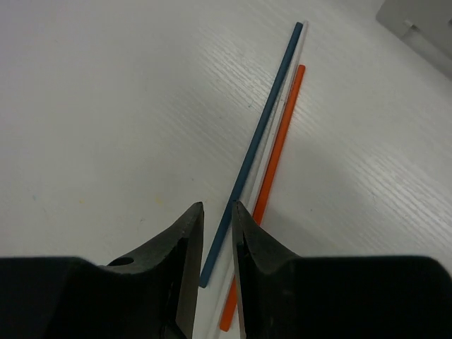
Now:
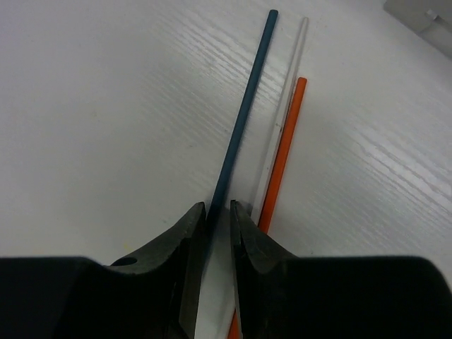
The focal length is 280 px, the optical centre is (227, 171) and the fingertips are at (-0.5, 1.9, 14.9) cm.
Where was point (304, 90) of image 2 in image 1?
[303, 76]
